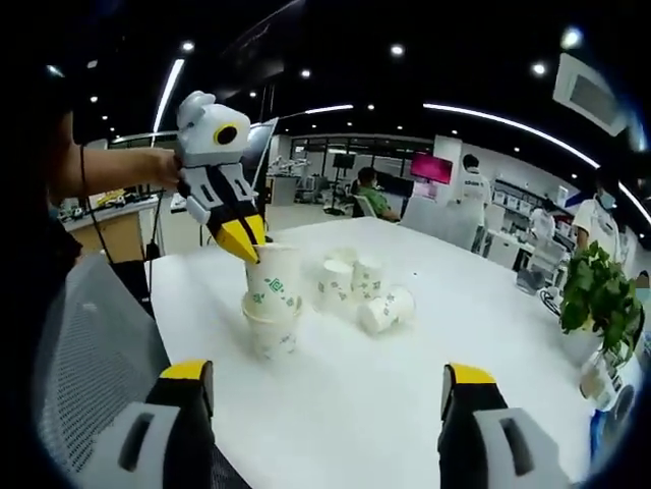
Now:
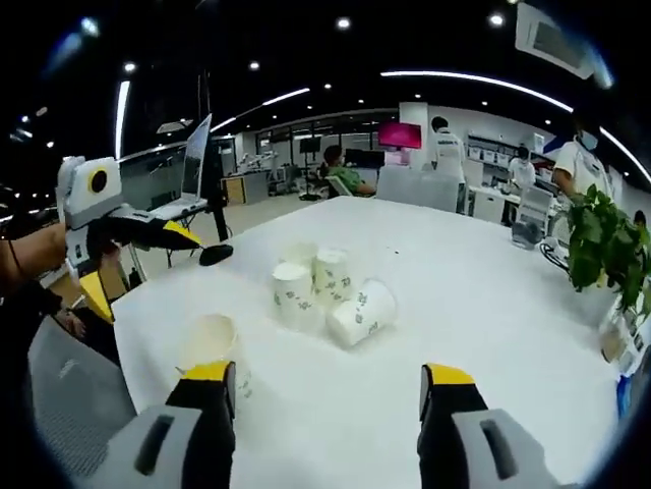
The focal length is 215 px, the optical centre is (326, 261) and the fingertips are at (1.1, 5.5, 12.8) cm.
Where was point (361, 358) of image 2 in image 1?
[383, 344]
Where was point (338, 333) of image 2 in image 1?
[367, 321]
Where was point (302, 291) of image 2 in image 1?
[344, 284]
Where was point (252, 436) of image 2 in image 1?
[289, 388]
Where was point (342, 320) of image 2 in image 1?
[373, 310]
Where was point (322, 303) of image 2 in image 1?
[355, 298]
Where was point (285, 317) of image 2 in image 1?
[325, 301]
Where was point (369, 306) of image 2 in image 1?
[394, 304]
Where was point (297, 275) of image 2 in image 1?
[344, 270]
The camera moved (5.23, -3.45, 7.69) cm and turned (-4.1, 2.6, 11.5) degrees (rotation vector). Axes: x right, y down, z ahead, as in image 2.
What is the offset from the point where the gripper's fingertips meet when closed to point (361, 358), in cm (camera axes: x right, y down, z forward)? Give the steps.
Match in image 1: (383, 344)
Lens distortion: small
Corrected for the turn = (383, 344) rotated by (4.1, -2.6, -11.5) degrees = (385, 314)
Shift in y = 314 - 358 = -44 px
Pixels from centre = 314 - 261 = 53 px
Depth = (focal length × move down - pixels from centre × move ahead) / shift = (215 × (-3.45) - 53 × 7.69) / (-44) = (-741.75 - 407.57) / (-44) = -1149.32 / (-44) = 26.1 cm
Right of the camera ≈ 4.7 cm
Down from the camera ≈ 12.7 cm
From the fingertips = (right, down, depth) - fingertips = (4.7, 12.7, 26.1) - (1.1, 5.5, 12.8) = (3.6, 7.2, 13.3) cm
Between the fingers? no
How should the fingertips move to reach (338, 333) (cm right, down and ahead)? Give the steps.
Match in image 1: (367, 321)
Lens distortion: small
Corrected for the turn = (367, 321) rotated by (4.1, -2.6, -11.5) degrees = (366, 296)
Shift in y = 296 - 333 = -37 px
Pixels from centre = 296 - 261 = 35 px
Depth = (focal length × move down - pixels from centre × move ahead) / shift = (215 × (-3.45) - 35 × 7.69) / (-37) = (-741.75 - 269.15) / (-37) = -1010.9 / (-37) = 27.3 cm
Right of the camera ≈ 1.6 cm
Down from the camera ≈ 9.5 cm
From the fingertips = (right, down, depth) - fingertips = (1.6, 9.5, 27.3) - (1.1, 5.5, 12.8) = (0.5, 4.0, 14.5) cm
Between the fingers? no
